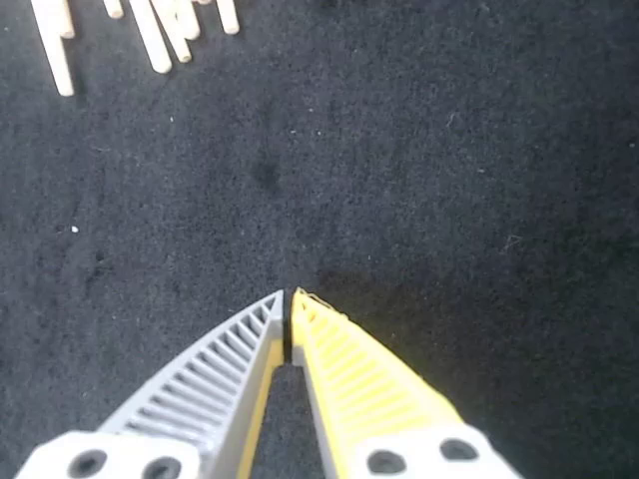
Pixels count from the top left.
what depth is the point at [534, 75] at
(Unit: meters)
0.143 m

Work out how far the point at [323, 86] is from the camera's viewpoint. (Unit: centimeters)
15.2 cm

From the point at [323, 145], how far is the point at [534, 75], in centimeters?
6.9 cm

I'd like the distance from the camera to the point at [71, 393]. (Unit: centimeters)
15.6 cm

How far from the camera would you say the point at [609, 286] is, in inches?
5.4 in

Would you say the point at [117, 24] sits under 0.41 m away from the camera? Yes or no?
Yes

